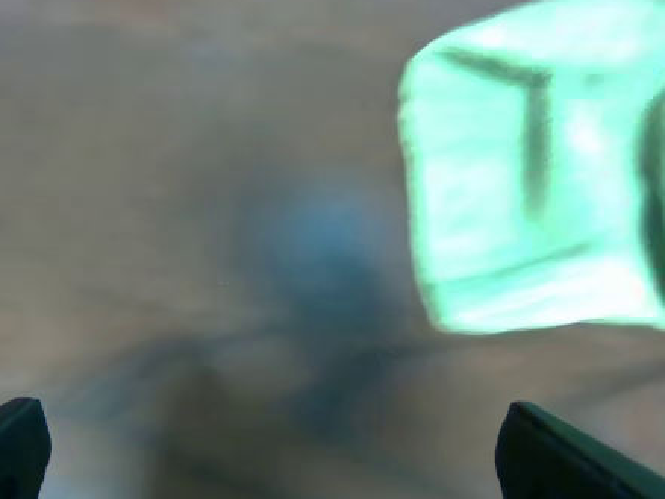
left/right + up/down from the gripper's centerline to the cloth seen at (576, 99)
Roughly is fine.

Right: 19 centimeters / up: 2 centimeters.

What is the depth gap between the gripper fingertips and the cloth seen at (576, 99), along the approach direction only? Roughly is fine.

24 centimeters.

